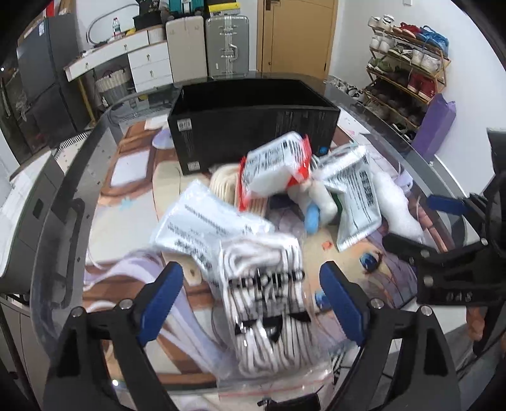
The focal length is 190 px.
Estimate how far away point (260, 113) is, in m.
0.164
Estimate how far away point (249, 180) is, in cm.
14.1
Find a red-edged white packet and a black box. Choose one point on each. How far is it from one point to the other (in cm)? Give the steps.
Red-edged white packet: pixel (278, 164), depth: about 13.0 cm
Black box: pixel (218, 120), depth: about 16.2 cm
Offset across the image: about 7.0 cm
Depth offset = 16.2 - 13.0 = 3.2 cm
Straight-line distance = sqrt(offset across the image^2 + depth offset^2) = sqrt(7.0^2 + 3.2^2) = 7.7 cm
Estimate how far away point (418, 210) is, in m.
0.187
